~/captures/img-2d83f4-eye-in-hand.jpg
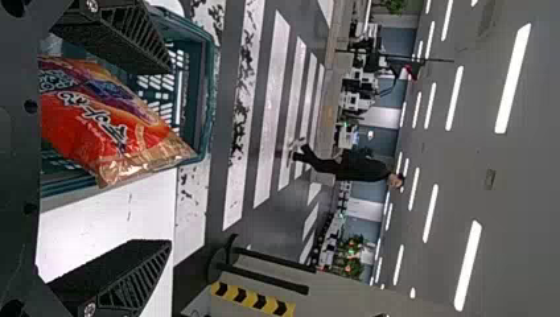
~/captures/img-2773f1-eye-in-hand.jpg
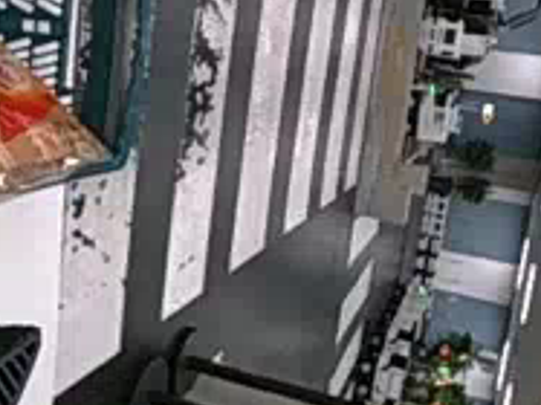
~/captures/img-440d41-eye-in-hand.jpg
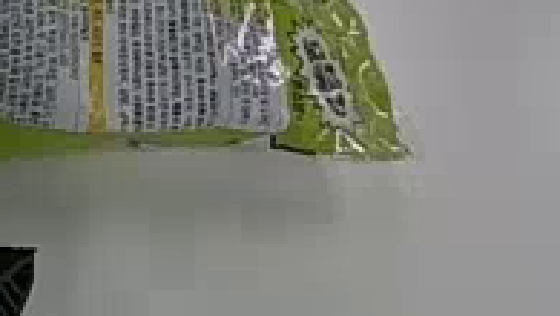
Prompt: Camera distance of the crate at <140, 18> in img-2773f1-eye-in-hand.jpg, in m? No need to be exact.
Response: 0.5 m

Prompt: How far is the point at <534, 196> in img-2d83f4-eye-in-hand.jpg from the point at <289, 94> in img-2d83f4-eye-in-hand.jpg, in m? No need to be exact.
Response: 2.9 m

